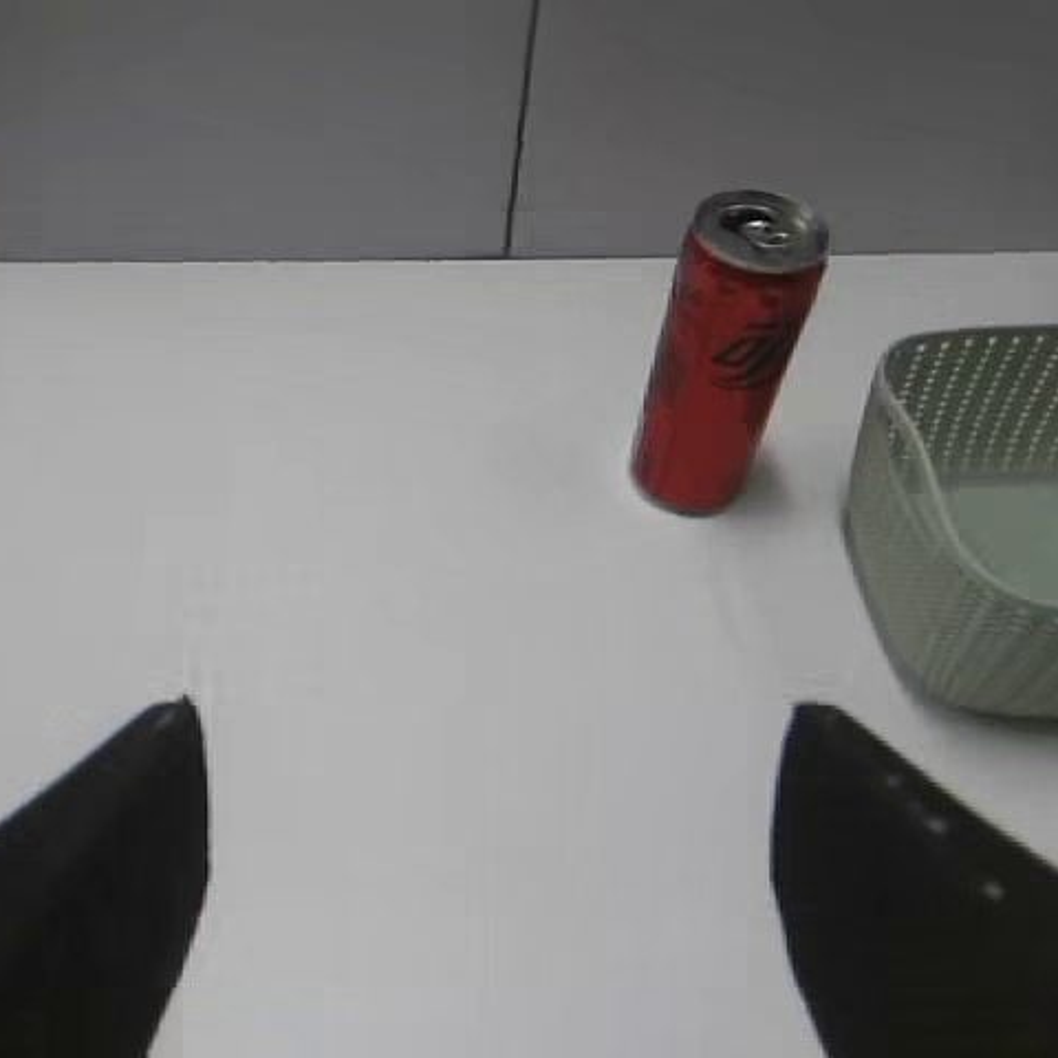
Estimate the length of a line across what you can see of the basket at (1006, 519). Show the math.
True size ≈ 16.4 cm
Opposite edges: (1007, 329), (1007, 715)
Apparent size = 715 − 329 = 386 px
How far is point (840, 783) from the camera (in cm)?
10.0
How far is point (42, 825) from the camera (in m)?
0.09
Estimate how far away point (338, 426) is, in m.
0.54
